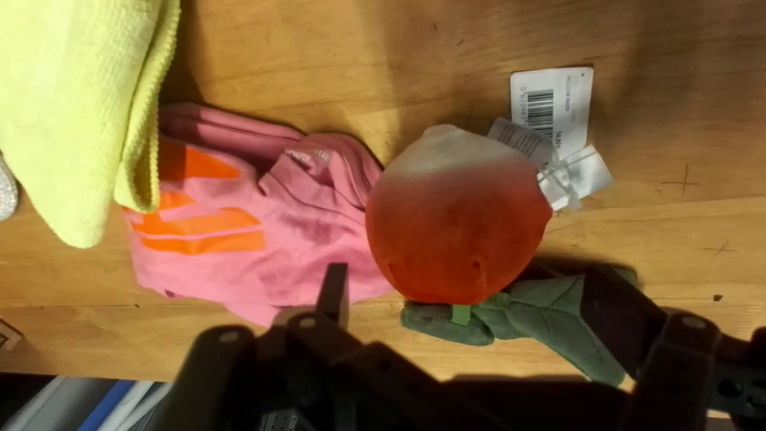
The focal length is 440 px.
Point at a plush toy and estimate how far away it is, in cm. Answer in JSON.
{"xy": [458, 208], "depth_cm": 16.6}
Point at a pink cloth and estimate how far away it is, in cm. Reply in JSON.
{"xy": [299, 187], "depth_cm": 20.7}
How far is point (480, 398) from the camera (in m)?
0.085
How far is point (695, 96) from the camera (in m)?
0.180
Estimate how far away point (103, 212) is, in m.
0.236
